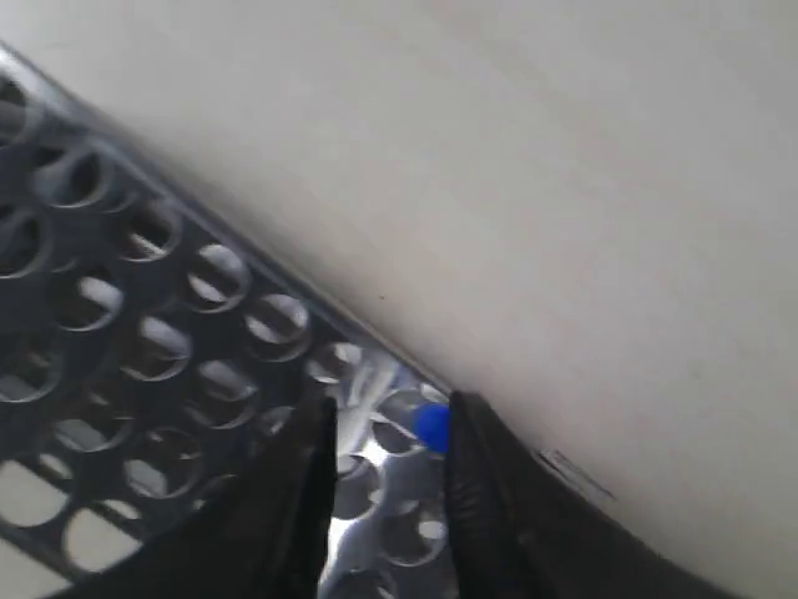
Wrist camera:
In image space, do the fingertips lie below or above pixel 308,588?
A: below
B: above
B
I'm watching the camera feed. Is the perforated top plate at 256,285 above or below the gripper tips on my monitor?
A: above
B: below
A
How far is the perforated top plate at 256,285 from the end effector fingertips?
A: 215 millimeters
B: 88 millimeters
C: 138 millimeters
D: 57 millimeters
B
